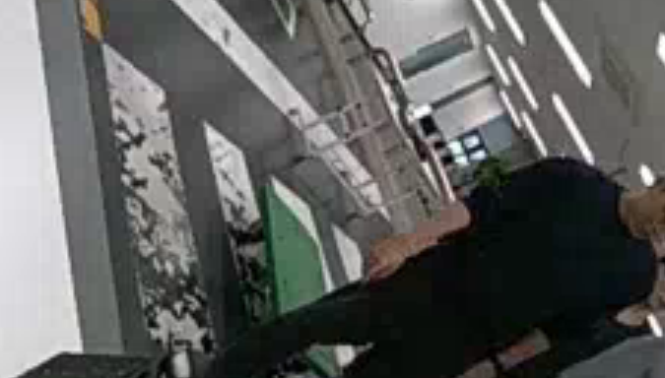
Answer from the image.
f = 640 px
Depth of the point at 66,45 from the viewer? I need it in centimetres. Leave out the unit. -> 232.2
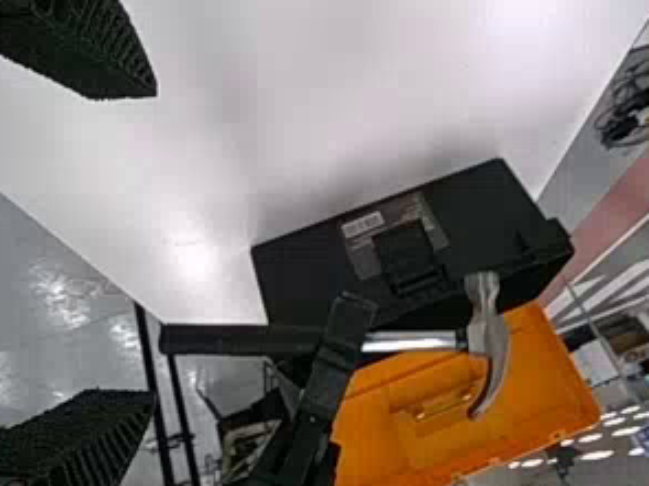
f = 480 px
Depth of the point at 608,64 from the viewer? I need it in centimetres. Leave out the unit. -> 49.2
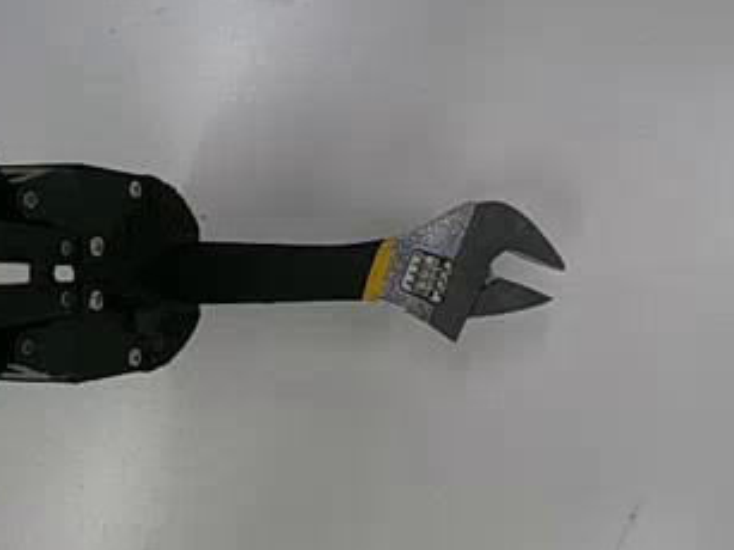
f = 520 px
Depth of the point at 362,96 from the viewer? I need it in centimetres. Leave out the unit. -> 21.1
